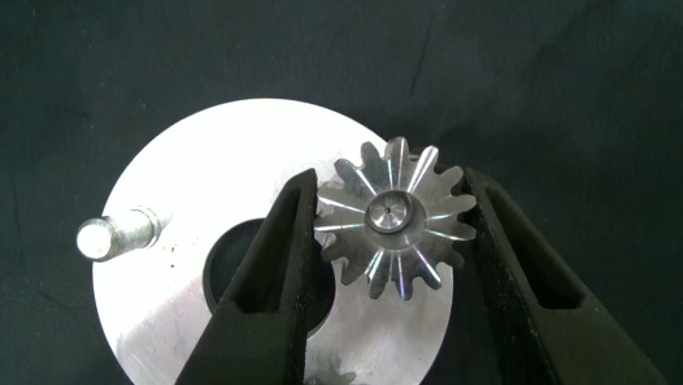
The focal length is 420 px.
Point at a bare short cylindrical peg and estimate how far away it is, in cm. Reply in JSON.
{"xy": [117, 234], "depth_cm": 13.1}
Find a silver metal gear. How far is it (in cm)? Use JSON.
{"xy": [390, 217], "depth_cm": 10.6}
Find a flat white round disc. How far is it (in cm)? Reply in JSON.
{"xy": [190, 176], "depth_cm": 15.3}
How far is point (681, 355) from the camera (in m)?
0.160
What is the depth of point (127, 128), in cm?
15.9
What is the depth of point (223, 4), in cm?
15.3
